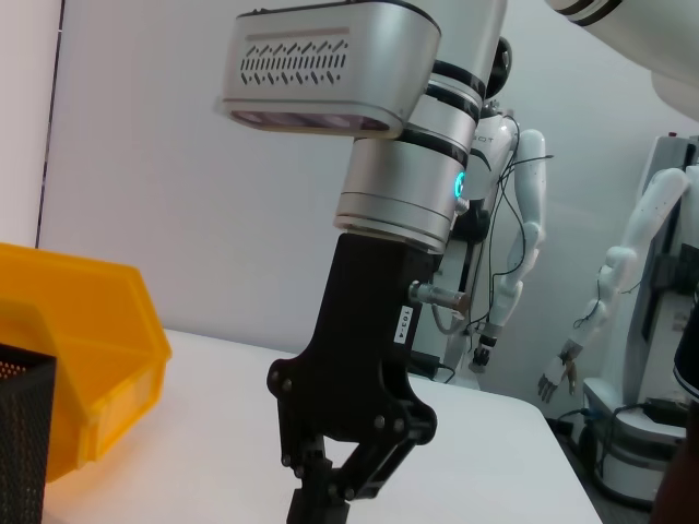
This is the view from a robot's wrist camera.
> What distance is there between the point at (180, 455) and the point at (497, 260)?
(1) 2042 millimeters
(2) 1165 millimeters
(1) 2042 millimeters
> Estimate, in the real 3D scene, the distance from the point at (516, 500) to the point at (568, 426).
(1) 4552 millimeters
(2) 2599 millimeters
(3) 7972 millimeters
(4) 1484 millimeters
(2) 2599 millimeters
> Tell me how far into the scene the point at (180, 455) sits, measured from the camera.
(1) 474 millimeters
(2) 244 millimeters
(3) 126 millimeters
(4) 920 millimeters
(1) 474 millimeters
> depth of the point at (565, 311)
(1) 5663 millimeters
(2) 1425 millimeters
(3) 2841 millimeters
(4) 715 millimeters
(3) 2841 millimeters
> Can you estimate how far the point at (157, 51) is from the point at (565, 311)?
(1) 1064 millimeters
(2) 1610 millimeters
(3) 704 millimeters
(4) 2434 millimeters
(4) 2434 millimeters
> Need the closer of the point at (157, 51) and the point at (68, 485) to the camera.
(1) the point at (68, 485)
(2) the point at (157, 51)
(1) the point at (68, 485)
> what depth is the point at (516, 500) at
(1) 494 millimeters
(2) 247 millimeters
(1) 494 millimeters
